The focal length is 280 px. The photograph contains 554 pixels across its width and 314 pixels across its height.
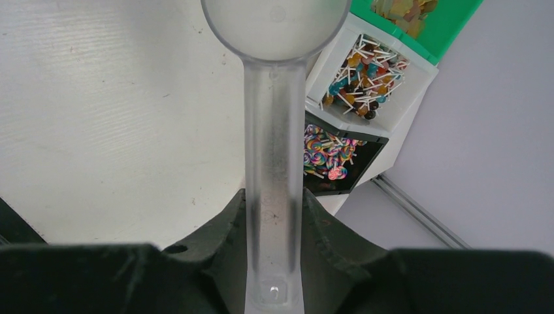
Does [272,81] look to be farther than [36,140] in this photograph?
No

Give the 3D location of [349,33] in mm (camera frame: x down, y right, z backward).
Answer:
(-144, 83, -321)

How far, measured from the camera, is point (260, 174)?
0.120 m

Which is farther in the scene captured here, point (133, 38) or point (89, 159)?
point (89, 159)

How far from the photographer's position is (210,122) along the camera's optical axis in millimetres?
346

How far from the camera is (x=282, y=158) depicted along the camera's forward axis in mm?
119

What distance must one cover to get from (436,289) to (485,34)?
60.2 cm

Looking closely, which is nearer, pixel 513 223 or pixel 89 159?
pixel 89 159

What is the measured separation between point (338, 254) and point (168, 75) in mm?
272

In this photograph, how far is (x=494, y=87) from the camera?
1.604 ft

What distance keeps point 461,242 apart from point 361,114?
445mm

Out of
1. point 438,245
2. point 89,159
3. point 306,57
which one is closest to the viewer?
point 306,57

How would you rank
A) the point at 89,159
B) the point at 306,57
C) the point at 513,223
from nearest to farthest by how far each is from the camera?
the point at 306,57
the point at 89,159
the point at 513,223

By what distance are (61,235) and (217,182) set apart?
195 millimetres

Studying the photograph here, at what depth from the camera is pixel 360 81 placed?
42.2 centimetres

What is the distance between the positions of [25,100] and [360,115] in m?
0.390

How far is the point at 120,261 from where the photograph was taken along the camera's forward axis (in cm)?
3.3

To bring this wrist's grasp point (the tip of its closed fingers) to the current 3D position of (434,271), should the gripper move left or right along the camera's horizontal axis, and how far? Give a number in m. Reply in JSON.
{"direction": "right", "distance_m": 0.019}

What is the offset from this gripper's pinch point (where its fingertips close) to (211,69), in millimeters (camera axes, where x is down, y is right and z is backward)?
(-116, -71, -156)

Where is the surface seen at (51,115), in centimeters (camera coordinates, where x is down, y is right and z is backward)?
(-3.9, -20.1, -24.7)

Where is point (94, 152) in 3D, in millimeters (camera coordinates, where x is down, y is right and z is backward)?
(-7, -189, -289)

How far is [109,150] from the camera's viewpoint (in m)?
0.296

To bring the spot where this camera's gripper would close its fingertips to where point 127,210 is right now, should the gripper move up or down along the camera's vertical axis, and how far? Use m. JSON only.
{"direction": "down", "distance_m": 0.047}

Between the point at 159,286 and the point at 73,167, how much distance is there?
0.314 meters

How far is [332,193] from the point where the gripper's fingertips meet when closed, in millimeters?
338

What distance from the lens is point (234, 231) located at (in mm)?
88

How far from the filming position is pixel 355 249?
2.81 inches
